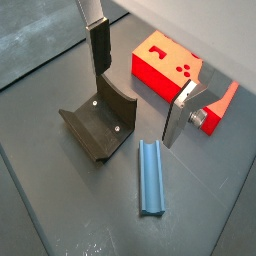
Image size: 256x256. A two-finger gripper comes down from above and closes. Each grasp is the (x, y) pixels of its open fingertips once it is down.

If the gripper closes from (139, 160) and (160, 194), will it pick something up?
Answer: No

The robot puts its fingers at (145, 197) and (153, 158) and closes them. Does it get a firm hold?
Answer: No

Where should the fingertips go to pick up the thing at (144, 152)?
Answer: [[133, 176], [165, 177]]

